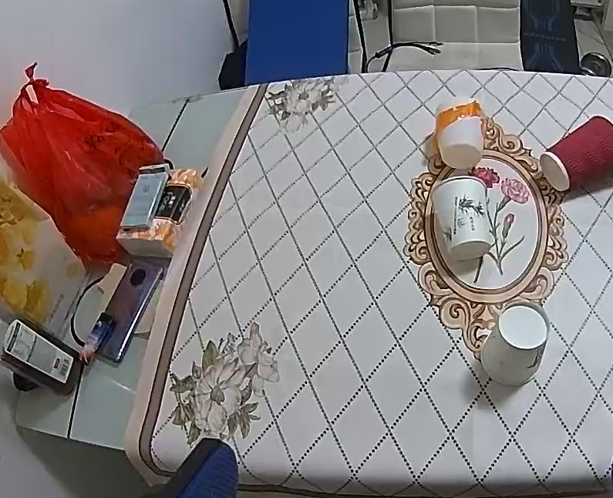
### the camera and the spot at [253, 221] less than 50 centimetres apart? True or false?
false

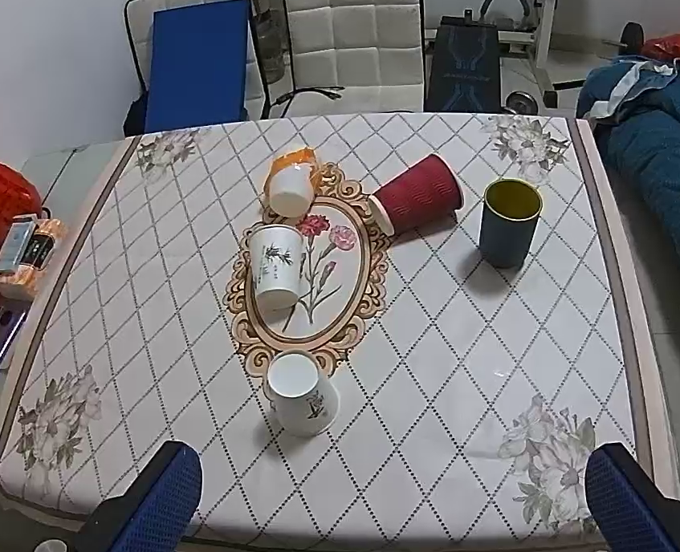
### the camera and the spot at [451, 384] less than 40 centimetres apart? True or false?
false

